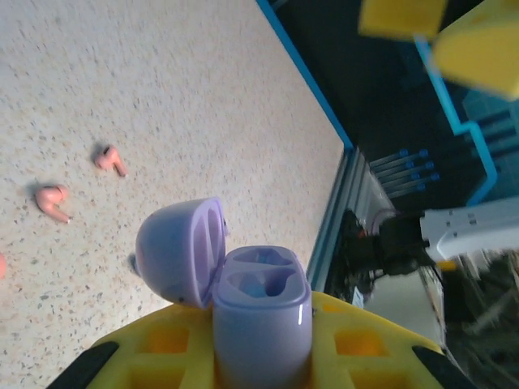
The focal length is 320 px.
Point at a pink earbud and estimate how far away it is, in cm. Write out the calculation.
Location: (49, 196)
Edges: (51, 186), (53, 218)
Size in the image = sqrt((53 - 51)^2 + (218 - 186)^2) = 32 px
Actual size ≈ 2.5 cm
Distance from the camera = focal length * actual size / size in the image = 320 * 2.5 / 32 = 25.0 cm
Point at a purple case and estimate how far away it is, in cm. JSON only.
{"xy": [256, 287], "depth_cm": 6.8}
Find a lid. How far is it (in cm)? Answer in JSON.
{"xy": [181, 238], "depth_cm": 6.2}
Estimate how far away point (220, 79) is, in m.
0.441
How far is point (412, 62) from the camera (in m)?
0.616
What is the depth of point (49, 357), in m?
0.217
